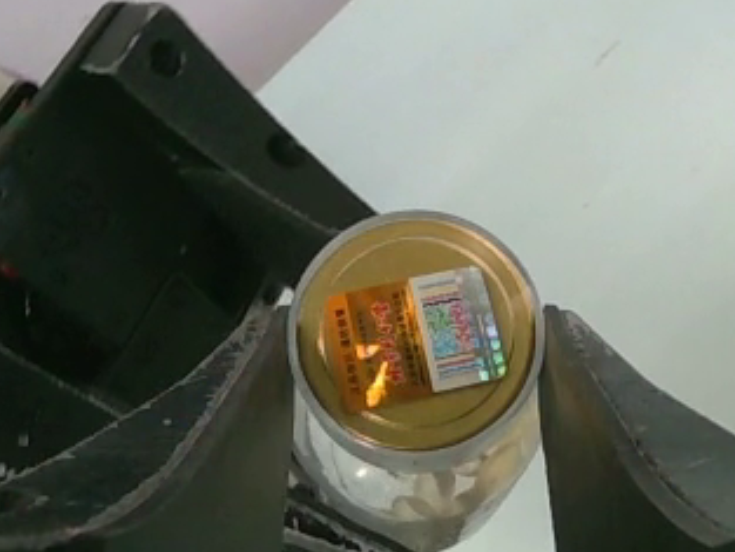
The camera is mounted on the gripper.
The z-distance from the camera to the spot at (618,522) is 90 mm.
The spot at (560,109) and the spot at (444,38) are 134 mm apart.
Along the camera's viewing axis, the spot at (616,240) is 570 mm out.
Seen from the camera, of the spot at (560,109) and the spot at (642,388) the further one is the spot at (560,109).
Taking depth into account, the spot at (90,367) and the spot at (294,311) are 86 mm apart.
